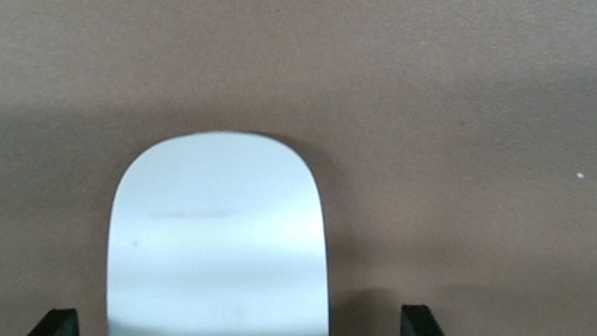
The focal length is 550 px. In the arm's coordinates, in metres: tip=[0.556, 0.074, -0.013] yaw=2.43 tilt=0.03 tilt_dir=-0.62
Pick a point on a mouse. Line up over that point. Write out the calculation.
Mouse: pixel (219, 288)
Where the gripper would land: (242, 317)
Offset right in the picture: about -0.004 m
Offset up in the picture: about 0.019 m
Picture right, in the arm's axes = (cos(yaw), sin(yaw)) = (cos(2.43), sin(2.43)) = (-0.757, 0.653)
Picture up, in the arm's axes = (-sin(yaw), cos(yaw)) = (-0.653, -0.757)
Move = offset right * picture right + offset up * picture up = -0.004 * (-0.757, 0.653) + 0.019 * (-0.653, -0.757) = (-0.009, -0.017) m
Target = tip + move = (0.556, 0.074) + (-0.009, -0.017) = (0.547, 0.057) m
Length of the move = sqrt((-0.009)^2 + (-0.017)^2) = 0.019 m
Lined up before the move (within 0.02 m)? 0.019 < 0.02, so yes
